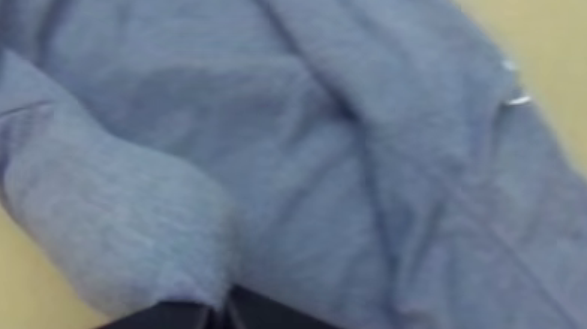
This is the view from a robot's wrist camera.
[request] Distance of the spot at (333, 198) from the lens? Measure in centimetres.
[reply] 27.0 centimetres.
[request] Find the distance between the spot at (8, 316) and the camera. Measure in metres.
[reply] 0.231 metres.
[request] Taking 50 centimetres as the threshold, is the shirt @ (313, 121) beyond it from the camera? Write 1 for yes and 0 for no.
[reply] 0
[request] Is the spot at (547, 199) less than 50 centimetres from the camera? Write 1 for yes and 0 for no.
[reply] 1
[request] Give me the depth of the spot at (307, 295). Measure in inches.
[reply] 9.9 inches.
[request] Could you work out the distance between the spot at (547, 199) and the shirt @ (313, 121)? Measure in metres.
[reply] 0.149 metres.
